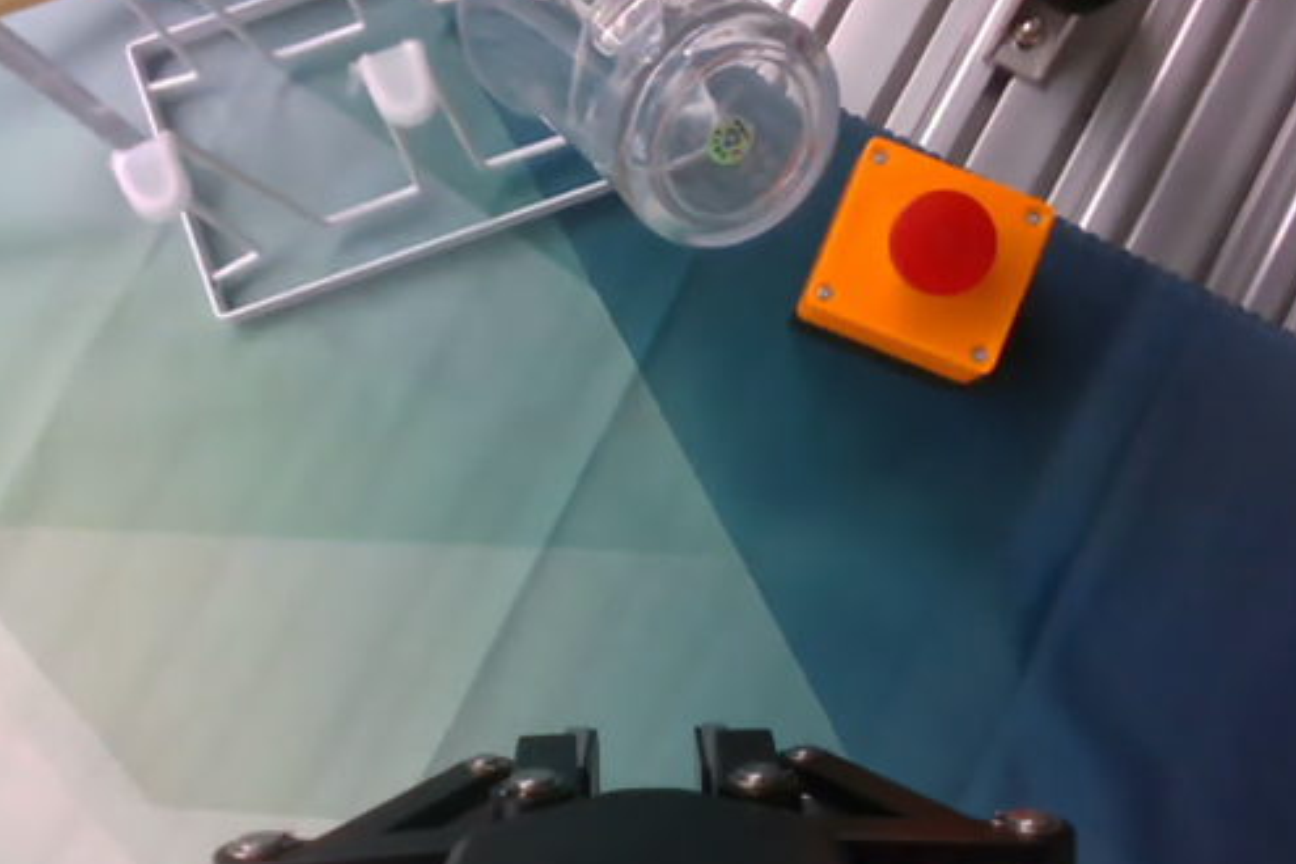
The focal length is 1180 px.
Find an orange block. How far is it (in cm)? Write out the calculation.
Location: (930, 257)
Opposite edges: (833, 225), (1020, 300)
Span in pixels = √((1020 - 833)² + (300 - 225)²) = 201 px
Real span ≈ 7.8 cm
Depth = focal length · real span / span in pixels = 1180 · 7.8 / 201 = 45.8 cm
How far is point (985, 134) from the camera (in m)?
0.53
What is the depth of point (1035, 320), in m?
0.53
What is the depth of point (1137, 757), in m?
0.51
